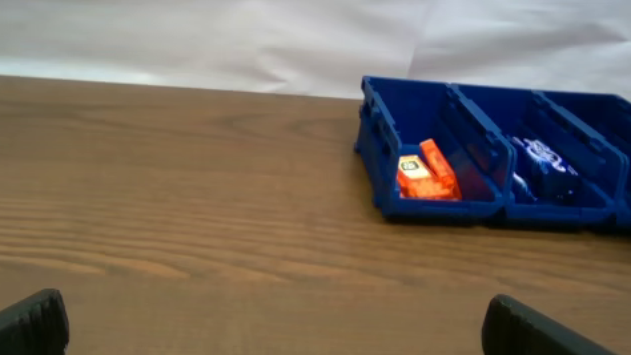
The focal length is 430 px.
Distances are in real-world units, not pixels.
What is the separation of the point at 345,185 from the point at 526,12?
14.06 inches

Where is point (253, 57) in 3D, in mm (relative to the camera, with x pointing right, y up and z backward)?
(-86, 165, -585)

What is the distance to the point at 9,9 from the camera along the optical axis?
1.699 ft

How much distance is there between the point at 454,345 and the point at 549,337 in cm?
24.9

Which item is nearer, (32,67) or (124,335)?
(124,335)

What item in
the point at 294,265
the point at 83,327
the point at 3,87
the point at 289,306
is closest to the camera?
the point at 83,327

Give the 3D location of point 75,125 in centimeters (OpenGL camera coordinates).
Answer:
(-28.1, 6.0, -47.4)

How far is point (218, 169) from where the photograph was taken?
44.1 cm

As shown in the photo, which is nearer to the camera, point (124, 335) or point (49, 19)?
point (124, 335)

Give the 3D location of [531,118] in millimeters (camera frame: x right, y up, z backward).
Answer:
(237, 65, -504)

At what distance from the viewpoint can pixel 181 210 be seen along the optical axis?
380 mm

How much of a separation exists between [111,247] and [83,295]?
0.05 metres

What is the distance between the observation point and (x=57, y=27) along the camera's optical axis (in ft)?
1.76

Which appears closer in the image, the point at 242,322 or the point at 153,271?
the point at 242,322

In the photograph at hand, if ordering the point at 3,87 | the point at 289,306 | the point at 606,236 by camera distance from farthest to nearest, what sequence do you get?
the point at 3,87, the point at 606,236, the point at 289,306

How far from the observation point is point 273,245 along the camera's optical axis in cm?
36.1

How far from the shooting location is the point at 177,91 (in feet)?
1.92

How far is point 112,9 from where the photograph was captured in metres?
0.53

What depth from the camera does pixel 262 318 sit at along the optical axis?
0.981 ft

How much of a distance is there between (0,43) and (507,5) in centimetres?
68.3

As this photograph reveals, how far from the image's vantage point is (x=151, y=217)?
365mm

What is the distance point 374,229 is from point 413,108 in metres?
0.18

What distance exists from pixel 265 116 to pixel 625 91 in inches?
20.75
